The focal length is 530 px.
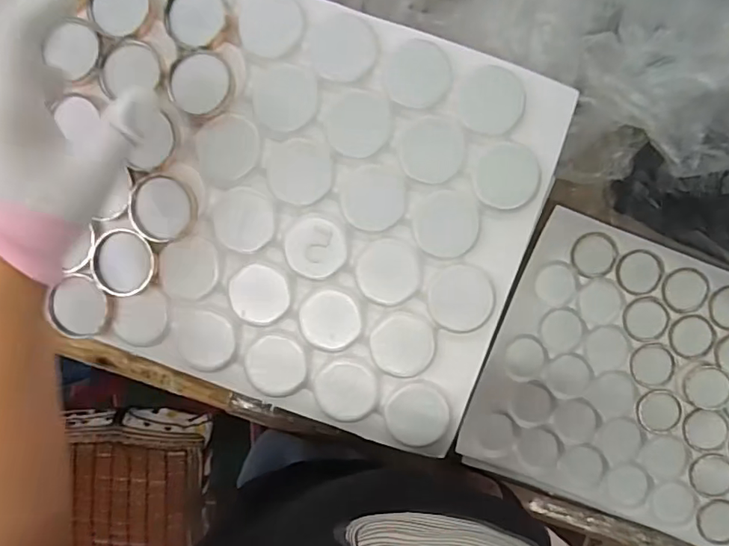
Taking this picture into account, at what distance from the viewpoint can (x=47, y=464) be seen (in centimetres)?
31.5

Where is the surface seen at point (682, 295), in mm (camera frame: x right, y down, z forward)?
(365, 26, 588)

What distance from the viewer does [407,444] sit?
0.399 meters

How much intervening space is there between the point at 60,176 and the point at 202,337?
6.38 inches

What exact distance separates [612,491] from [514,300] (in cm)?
25.7

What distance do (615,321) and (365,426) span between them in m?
0.358

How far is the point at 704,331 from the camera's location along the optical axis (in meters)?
0.586

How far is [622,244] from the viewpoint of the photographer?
1.945ft

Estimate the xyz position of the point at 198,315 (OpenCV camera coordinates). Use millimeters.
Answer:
(-128, 33, 411)

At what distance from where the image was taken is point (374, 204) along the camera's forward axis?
1.287ft

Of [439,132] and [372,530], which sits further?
[439,132]

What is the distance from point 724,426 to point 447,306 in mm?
430

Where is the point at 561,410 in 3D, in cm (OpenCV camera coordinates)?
(23.3, 16.3, 60.6)

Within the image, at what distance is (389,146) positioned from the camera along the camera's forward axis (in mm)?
391

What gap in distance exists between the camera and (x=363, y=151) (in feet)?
1.284

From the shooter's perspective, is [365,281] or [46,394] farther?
[365,281]

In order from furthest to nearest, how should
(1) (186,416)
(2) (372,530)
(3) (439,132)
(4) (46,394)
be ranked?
(1) (186,416) > (3) (439,132) > (4) (46,394) > (2) (372,530)

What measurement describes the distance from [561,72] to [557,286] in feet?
0.797

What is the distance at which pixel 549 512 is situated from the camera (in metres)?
0.614

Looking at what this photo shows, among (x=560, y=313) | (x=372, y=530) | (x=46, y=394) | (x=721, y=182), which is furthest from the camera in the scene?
(x=560, y=313)

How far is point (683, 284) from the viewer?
0.588 m

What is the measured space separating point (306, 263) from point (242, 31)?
0.582ft

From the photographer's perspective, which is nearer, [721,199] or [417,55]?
[417,55]
